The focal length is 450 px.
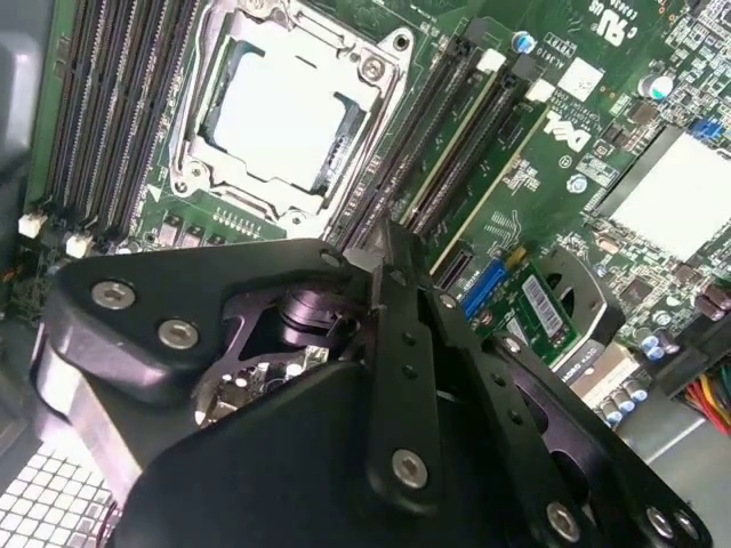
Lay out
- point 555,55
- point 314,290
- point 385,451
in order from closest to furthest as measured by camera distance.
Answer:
point 385,451 < point 314,290 < point 555,55

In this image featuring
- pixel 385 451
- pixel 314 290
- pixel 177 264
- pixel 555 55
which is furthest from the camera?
pixel 555 55

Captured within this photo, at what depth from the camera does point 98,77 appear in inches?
6.83

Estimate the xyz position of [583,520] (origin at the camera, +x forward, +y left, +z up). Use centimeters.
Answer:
(6.9, -3.4, -3.9)

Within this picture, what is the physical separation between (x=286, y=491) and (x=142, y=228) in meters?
0.180

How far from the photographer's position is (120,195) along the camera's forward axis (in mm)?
196

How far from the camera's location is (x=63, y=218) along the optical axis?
0.639ft

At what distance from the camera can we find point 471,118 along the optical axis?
0.580ft

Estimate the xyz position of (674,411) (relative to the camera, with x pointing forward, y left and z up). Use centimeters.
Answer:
(23.0, -16.0, -7.3)

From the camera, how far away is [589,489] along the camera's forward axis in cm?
9.6

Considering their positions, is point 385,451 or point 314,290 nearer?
point 385,451

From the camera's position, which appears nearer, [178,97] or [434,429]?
[434,429]

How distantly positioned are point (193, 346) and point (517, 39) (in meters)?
0.153

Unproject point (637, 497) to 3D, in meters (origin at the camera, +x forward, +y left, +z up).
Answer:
(0.086, -0.053, -0.044)

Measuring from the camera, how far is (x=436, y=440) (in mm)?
73

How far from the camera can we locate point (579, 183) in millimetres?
188

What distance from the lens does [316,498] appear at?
0.202 ft

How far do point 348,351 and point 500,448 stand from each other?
1.68 inches

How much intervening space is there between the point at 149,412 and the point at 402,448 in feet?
0.129

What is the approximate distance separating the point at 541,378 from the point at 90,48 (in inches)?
7.63

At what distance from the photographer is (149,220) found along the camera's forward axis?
206 mm

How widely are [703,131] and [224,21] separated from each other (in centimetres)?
18.6
